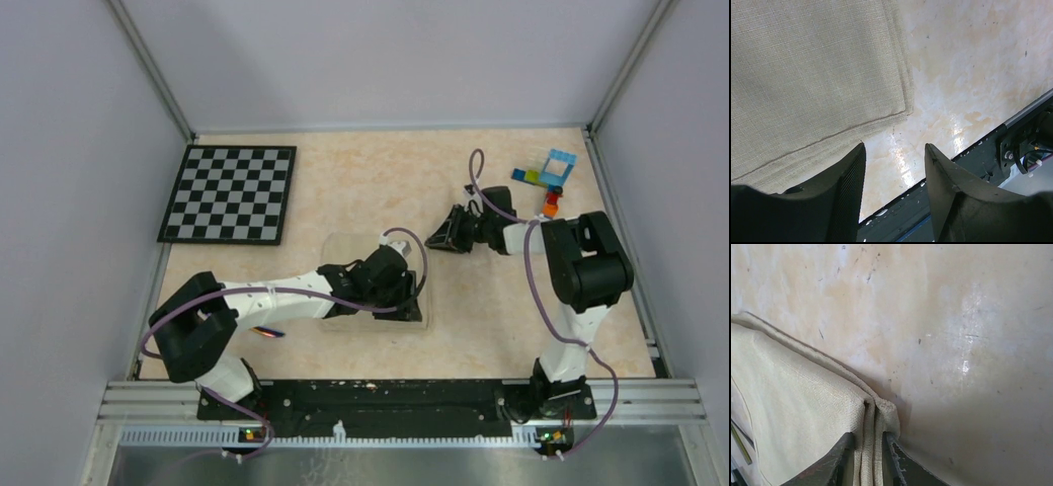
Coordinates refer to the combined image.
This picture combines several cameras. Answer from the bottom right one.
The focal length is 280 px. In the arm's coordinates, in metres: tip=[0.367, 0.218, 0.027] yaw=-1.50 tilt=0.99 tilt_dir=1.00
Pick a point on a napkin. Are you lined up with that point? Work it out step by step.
Napkin: pixel (790, 405)
Going straight down, the gripper lands at: (873, 435)
Offset right in the image ≈ -0.109 m
Offset up in the image ≈ -0.015 m (as if seen from straight overhead; perspective puts the point's pixel above the landing spot)
Image right, in the arm's axes = (cos(yaw), sin(yaw)) = (cos(-1.50), sin(-1.50)) = (0.071, -0.997)
Image up, in the arm's axes = (-sin(yaw), cos(yaw)) = (0.997, 0.071)
Move = offset right · image right + offset up · image up = -0.109 · (0.071, -0.997) + (-0.015) · (0.997, 0.071) = (-0.023, 0.108) m
Goal = tip + move = (0.367, 0.218) + (-0.023, 0.108) = (0.344, 0.326) m
Length of the move = √((-0.023)² + 0.108²) = 0.110 m
Lined up (within 0.02 m)? 0.110 ≥ 0.02, so no
